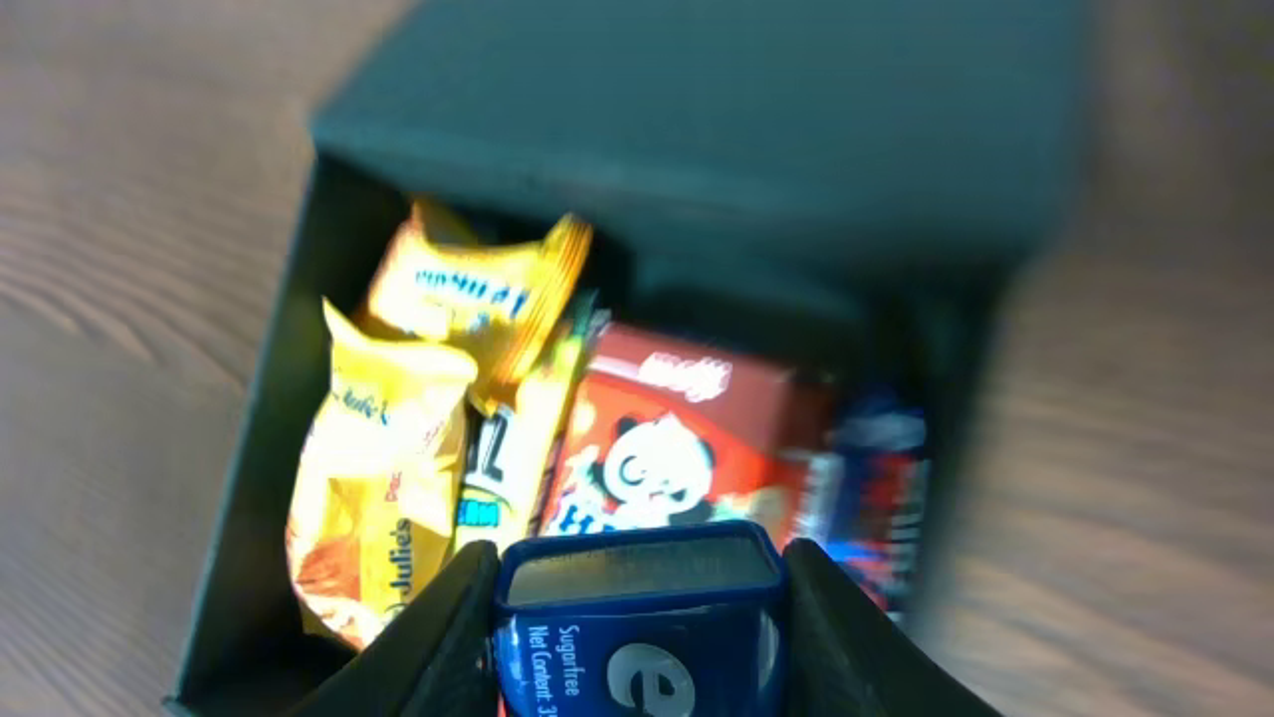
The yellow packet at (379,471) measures 4.7 centimeters across.
